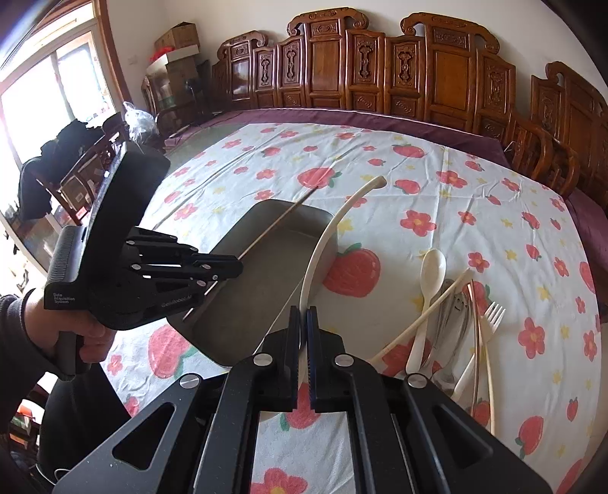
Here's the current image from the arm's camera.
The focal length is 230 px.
Prompt: Depth estimate for the surface at <214, 238>, please.
Response: I'd estimate 36.3 cm.

Prompt: Which is at less depth: the surface at <127, 200> or the surface at <387, 83>?
Response: Looks like the surface at <127, 200>.

Prompt: From the camera, how far is the surface at <197, 222>?
Response: 40.1 cm, roughly.

Prompt: Measure how much further back the surface at <140, 93> is relative to the surface at <428, 74>.
Response: Something like 55.8 cm.

Prompt: How far is the surface at <378, 257> from me, looking through this camera?
Response: About 29.1 cm.

Prompt: What's the spatial distance between the surface at <140, 93> and the surface at <127, 200>?
Response: Roughly 232.0 cm.

Prompt: Could you work out the distance between the surface at <214, 238> and the surface at <378, 257>?
Response: Roughly 25.4 cm.

